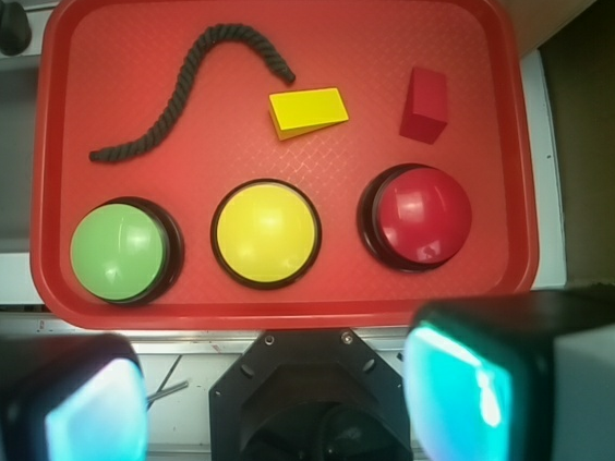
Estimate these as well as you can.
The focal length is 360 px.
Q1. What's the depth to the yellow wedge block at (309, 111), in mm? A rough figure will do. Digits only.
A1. 287

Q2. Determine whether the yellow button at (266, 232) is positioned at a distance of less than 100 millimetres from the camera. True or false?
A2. False

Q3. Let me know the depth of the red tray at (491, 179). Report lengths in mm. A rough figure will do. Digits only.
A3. 315

